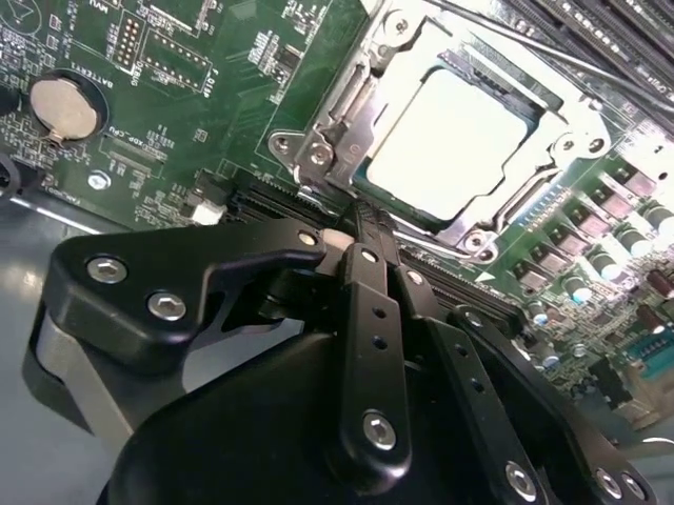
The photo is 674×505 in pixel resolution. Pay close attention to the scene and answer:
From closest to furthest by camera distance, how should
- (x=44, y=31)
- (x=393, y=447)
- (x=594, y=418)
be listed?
(x=393, y=447), (x=44, y=31), (x=594, y=418)

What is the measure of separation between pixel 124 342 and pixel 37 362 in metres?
0.024

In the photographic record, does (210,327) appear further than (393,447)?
Yes

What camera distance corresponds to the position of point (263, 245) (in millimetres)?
99

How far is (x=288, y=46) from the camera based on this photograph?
127mm

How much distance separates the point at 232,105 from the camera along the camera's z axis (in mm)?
137

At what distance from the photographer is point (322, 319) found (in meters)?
0.102

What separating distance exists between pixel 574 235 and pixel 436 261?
0.054 metres

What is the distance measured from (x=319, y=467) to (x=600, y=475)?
0.186 feet

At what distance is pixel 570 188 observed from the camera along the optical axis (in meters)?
0.155

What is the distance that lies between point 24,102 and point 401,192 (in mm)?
130

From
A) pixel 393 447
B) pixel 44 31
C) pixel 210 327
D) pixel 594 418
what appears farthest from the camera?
pixel 594 418

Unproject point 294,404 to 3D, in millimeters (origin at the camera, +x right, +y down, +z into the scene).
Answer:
(-7, 25, 69)

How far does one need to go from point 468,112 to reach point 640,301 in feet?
0.438

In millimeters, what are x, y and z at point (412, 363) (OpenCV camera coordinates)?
(18, 26, 95)

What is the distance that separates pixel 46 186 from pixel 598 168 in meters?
0.204

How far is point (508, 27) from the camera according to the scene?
122 mm

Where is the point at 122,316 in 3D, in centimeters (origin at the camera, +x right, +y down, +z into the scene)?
(-3.3, 1.0, 6.5)

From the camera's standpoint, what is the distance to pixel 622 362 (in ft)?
0.694

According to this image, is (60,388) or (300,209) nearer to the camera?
(60,388)

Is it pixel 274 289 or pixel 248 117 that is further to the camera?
pixel 248 117

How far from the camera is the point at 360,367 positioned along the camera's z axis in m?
0.073

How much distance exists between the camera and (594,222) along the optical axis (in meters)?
0.156
